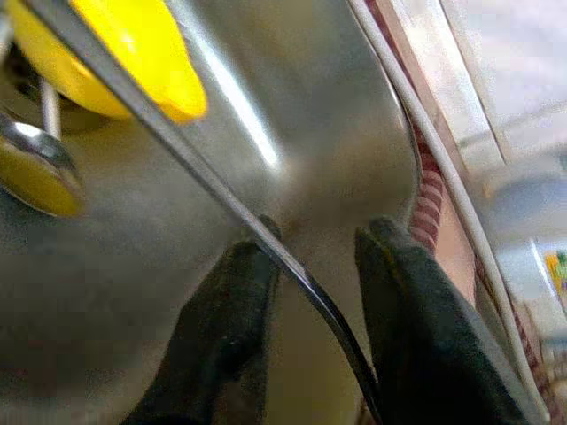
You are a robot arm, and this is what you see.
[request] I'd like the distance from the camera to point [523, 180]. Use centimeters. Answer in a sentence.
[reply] Point [523, 180] has a depth from the camera of 26.0 cm.
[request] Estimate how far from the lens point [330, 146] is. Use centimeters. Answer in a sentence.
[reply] Seen from the camera, point [330, 146] lies at a depth of 29.3 cm.
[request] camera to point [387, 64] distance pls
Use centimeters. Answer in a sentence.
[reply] The estimated depth of point [387, 64] from the camera is 25.3 cm.
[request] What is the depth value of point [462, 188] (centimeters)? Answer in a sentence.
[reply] Looking through the camera, point [462, 188] is about 27.5 cm away.
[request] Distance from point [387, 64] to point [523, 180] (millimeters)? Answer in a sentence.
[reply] The actual distance between point [523, 180] and point [387, 64] is close to 131 mm.
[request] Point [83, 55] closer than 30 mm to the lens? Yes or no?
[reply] no
